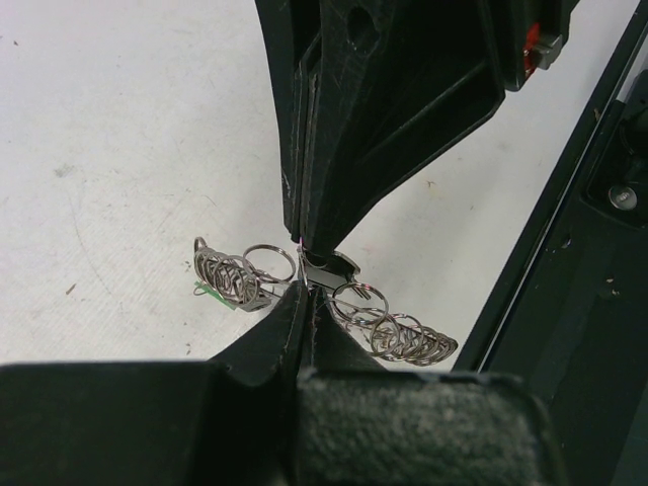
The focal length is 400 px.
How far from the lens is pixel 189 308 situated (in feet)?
1.24

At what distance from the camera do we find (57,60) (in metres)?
0.46

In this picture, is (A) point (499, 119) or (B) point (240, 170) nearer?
(B) point (240, 170)

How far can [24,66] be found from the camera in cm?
45.5

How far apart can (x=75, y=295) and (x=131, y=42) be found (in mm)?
304

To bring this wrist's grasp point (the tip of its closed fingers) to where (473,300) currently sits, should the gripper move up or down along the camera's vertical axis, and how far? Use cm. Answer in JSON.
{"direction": "down", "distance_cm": 3.5}

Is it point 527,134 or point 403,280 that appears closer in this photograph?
point 403,280

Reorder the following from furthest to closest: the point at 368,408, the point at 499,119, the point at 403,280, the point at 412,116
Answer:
the point at 499,119
the point at 403,280
the point at 412,116
the point at 368,408

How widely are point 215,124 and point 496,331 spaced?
364mm

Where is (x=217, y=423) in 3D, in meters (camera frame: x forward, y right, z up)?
(0.040, -0.011, -0.018)

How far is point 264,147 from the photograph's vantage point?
1.416 feet

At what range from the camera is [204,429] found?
0.04 metres

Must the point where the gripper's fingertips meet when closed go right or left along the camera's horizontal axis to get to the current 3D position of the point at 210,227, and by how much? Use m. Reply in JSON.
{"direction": "left", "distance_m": 0.108}

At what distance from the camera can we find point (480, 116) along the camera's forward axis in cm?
11.6

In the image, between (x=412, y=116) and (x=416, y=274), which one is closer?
(x=412, y=116)

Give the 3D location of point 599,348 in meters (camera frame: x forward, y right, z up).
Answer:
(0.377, 0.267, -0.097)

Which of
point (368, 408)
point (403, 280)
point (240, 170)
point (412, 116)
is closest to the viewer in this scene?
point (368, 408)

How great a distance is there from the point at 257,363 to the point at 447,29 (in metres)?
0.09

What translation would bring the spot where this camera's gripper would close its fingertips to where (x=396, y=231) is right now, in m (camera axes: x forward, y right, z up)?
(0.258, 0.081, 0.034)

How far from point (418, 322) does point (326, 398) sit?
1.189 ft

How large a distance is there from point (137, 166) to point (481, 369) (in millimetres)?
403

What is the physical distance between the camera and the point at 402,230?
408 mm

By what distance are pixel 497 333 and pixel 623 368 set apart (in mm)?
121

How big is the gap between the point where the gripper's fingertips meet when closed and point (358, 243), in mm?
257

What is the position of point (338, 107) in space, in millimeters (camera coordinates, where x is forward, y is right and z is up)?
(96, 4, 34)

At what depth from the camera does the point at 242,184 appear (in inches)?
16.45

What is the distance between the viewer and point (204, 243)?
1.295 ft
